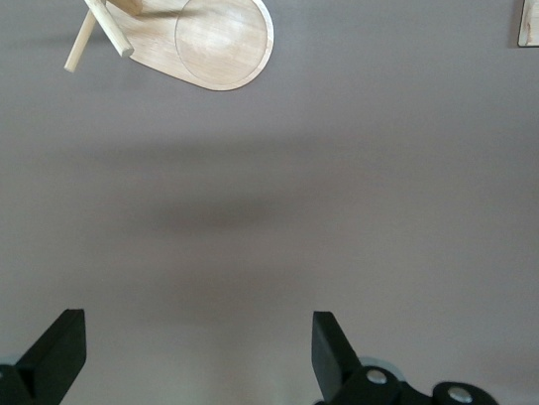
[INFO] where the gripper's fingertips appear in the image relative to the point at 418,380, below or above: above
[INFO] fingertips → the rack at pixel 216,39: 41 cm
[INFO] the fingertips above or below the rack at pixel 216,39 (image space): below
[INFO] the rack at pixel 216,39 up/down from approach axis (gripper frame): up by 20 cm
